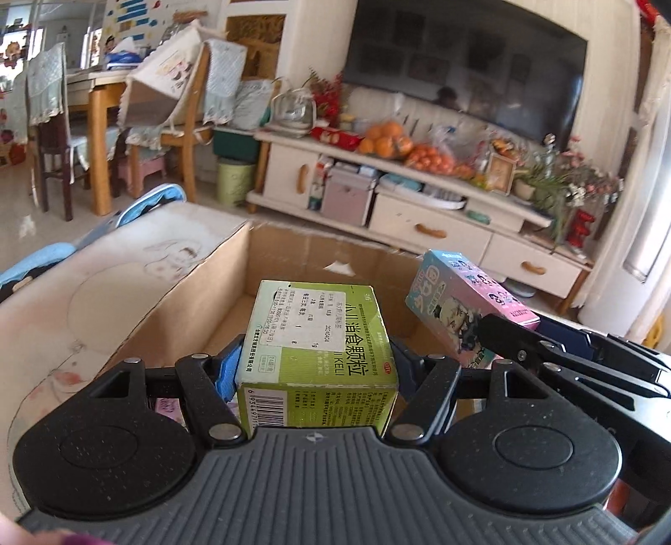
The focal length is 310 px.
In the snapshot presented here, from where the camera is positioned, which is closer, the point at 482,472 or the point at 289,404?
the point at 482,472

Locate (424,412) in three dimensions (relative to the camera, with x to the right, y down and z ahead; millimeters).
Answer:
(26, 35, 66)

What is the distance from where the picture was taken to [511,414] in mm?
57

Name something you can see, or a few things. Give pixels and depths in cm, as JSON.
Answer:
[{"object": "green box", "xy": [318, 339], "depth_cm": 12.7}, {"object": "open cardboard box", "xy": [218, 276], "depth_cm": 27.3}]

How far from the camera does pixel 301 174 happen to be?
1335mm

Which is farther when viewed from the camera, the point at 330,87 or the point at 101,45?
the point at 101,45

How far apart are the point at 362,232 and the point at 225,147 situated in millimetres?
807

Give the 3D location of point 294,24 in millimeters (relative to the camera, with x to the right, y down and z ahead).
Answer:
(-124, -1239, 1249)

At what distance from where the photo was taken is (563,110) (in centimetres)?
98.5

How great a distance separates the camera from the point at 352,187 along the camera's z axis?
126.7cm

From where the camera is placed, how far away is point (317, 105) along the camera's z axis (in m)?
1.346

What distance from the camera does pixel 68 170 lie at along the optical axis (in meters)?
1.060

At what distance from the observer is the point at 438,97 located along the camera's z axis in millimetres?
1200

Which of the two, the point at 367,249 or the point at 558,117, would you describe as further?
the point at 558,117

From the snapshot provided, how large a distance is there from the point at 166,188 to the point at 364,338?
0.574 metres

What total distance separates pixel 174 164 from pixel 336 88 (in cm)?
109.4

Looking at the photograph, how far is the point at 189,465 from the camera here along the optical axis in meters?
0.048

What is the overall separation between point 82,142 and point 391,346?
1.613m
